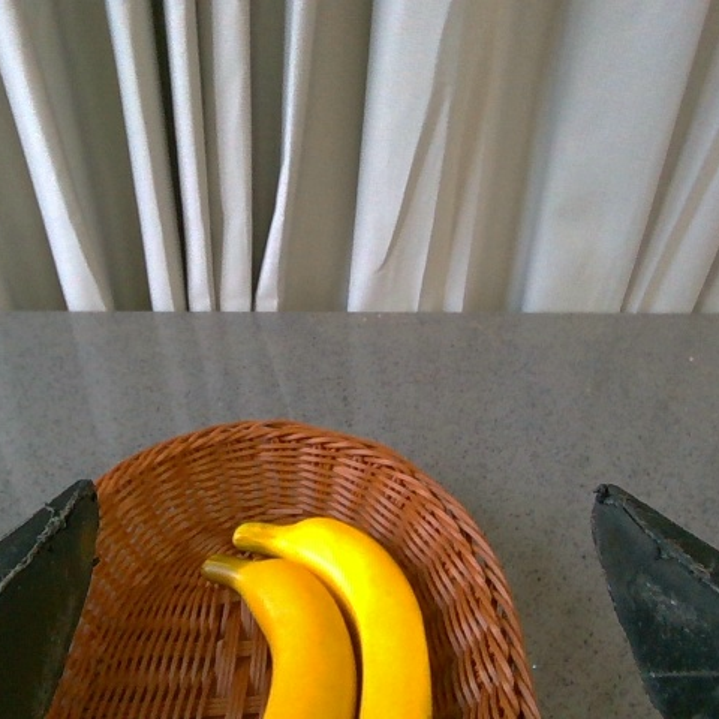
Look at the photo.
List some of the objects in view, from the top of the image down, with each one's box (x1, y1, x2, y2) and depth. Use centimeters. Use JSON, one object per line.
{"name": "brown wicker basket", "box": [49, 421, 538, 719], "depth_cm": 31.4}
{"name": "yellow banana", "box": [234, 517, 431, 719], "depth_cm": 29.0}
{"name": "yellow banana", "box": [202, 554, 357, 719], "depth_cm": 27.1}

